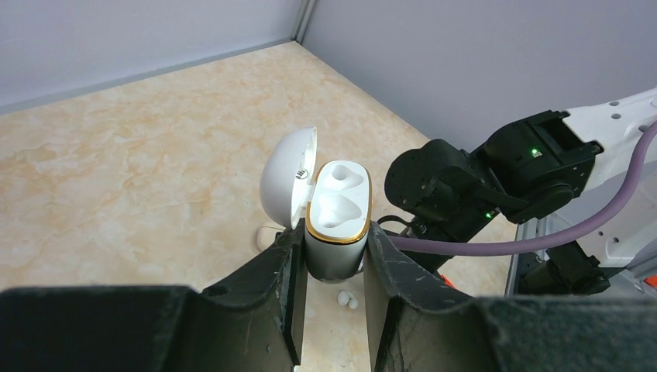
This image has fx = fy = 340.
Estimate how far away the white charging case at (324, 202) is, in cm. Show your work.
Real size ≈ 5.2 cm
Edges: (279, 141), (362, 254)
Apparent size = √((362 - 279)² + (254 - 141)²) = 140 px
Depth = focal length × real size / apparent size = 340 × 5.2 / 140 = 12.6 cm
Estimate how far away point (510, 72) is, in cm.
72.8
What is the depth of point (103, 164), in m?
0.432
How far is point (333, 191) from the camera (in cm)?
12.5
